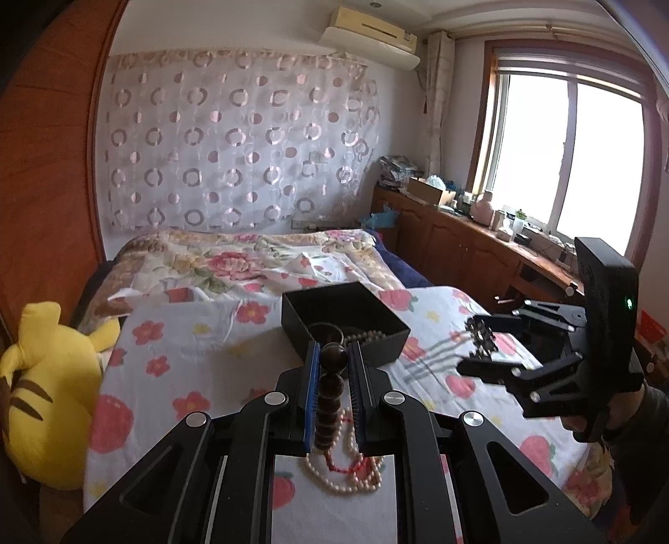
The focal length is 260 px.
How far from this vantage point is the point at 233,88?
1.37m

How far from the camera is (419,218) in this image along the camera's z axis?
5.953 ft

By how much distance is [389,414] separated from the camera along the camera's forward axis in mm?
73

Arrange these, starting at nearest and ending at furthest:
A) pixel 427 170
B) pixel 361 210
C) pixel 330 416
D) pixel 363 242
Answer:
pixel 330 416, pixel 363 242, pixel 427 170, pixel 361 210

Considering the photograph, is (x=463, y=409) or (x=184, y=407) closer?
(x=184, y=407)

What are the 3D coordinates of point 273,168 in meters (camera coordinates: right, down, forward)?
(-0.478, -0.918, 1.842)

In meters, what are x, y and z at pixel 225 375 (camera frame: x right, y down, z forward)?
(-0.130, 0.108, 0.277)

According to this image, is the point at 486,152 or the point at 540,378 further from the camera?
the point at 486,152

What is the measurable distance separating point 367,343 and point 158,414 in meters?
0.25

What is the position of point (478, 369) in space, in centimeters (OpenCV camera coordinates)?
(11.0, 6.5, 16.6)

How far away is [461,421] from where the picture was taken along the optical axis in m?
0.06

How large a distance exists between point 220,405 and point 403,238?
195.8 cm

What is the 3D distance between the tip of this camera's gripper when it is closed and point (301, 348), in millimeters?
191

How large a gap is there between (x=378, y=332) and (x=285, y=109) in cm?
194.1

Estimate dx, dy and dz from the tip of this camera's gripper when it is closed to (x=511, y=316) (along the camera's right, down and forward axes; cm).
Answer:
(16.8, -0.4, 6.9)

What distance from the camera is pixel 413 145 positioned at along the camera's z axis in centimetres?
216.4

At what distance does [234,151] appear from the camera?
5.402 feet

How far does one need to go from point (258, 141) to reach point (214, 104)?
18.56 inches

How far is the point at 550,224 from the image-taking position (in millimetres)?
1259

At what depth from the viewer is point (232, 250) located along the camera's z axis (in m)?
1.18

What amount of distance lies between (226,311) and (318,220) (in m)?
1.93

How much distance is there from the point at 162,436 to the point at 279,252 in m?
1.10

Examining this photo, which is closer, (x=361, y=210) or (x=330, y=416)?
(x=330, y=416)

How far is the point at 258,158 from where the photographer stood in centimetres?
175.5

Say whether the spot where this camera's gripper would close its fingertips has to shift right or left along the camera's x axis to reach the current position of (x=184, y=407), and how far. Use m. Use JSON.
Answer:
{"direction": "left", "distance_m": 0.162}

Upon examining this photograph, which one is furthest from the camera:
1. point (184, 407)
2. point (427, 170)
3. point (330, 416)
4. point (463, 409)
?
point (427, 170)

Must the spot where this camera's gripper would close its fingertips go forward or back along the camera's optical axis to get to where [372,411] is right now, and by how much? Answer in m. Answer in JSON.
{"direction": "back", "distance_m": 0.056}
